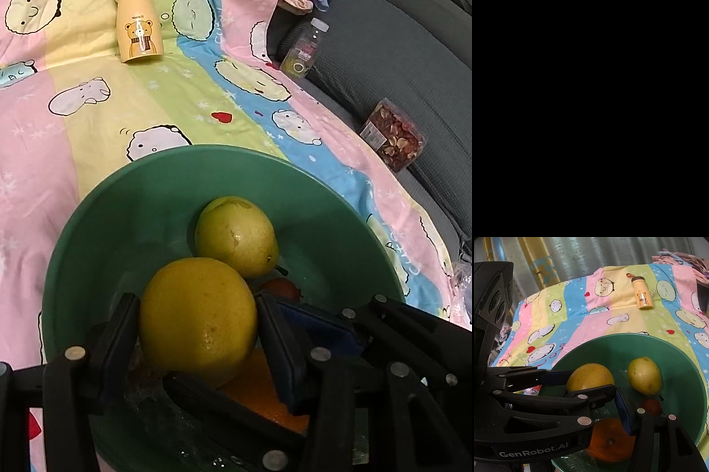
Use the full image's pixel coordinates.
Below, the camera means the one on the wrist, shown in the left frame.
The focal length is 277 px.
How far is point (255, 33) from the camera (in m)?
0.501
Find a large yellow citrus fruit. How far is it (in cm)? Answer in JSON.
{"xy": [199, 319], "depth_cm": 9.5}
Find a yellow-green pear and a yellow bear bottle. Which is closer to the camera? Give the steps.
Yellow-green pear: pixel (237, 236), depth ~ 17.3 cm
Yellow bear bottle: pixel (138, 24), depth ~ 32.1 cm
Compare the depths: 17.3 < 32.1
Answer: yellow-green pear
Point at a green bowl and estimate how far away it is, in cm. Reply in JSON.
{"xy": [93, 234], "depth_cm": 13.3}
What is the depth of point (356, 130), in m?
0.496
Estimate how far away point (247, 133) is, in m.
0.327
